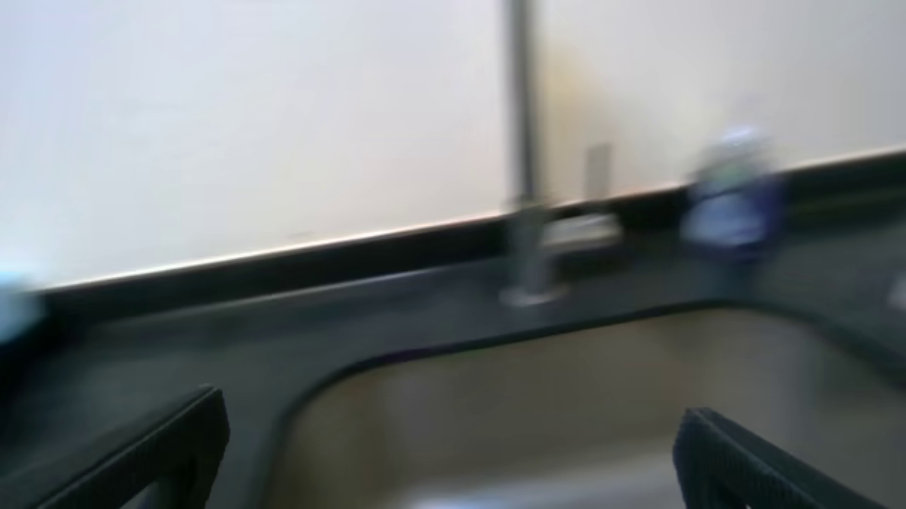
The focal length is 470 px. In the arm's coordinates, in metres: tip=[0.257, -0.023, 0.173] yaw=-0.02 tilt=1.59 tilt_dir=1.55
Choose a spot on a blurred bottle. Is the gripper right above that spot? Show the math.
Blurred bottle: at (729, 191)
Spot straight below the gripper: below the picture
Offset right in the picture ≈ 0.241 m
Offset up in the picture ≈ 0.353 m
Picture right, in the arm's axes = (cos(yaw), sin(yaw)) = (cos(-0.02), sin(-0.02)) = (1.000, -0.020)
Picture up, in the arm's axes = (-sin(yaw), cos(yaw)) = (0.020, 1.000)
Move = offset right × picture right + offset up × picture up = 0.241 × (1.000, -0.020) + 0.353 × (0.020, 1.000) = (0.248, 0.348) m
Goal = tip + move = (0.257, -0.023) + (0.248, 0.348) = (0.505, 0.325) m
Distance to move = √(0.248² + 0.348²) = 0.427 m
Lined up (within 0.02 m)? 0.427 ≥ 0.02, so no
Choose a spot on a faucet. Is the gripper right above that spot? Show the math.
Faucet: at (524, 156)
Spot straight below the gripper: below the picture
Offset right in the picture ≈ 0.049 m
Offset up in the picture ≈ 0.312 m
Picture right, in the arm's axes = (cos(yaw), sin(yaw)) = (cos(-0.02), sin(-0.02)) = (1.000, -0.020)
Picture up, in the arm's axes = (-sin(yaw), cos(yaw)) = (0.020, 1.000)
Move = offset right × picture right + offset up × picture up = 0.049 × (1.000, -0.020) + 0.312 × (0.020, 1.000) = (0.055, 0.311) m
Goal = tip + move = (0.257, -0.023) + (0.055, 0.311) = (0.312, 0.288) m
Distance to move = √(0.055² + 0.311²) = 0.316 m
Lined up (within 0.02 m)? 0.316 ≥ 0.02, so no
